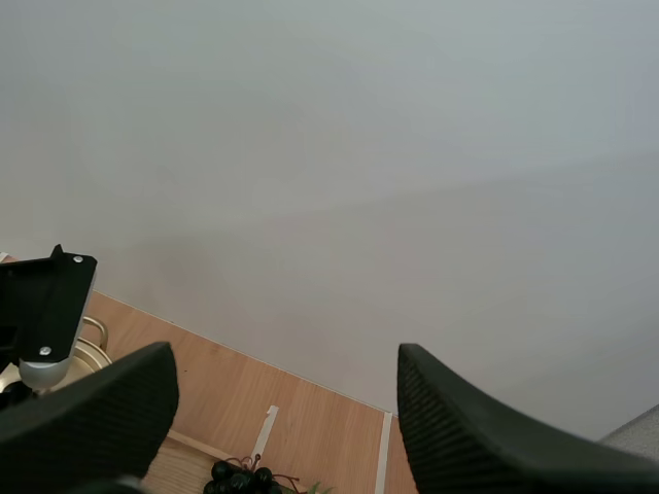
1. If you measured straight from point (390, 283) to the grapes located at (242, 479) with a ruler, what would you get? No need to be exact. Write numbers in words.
Two hundred fifty-nine millimetres
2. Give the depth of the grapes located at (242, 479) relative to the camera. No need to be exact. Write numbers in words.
Four hundred nine millimetres
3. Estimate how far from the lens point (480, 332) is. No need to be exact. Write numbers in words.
Four hundred sixty-eight millimetres
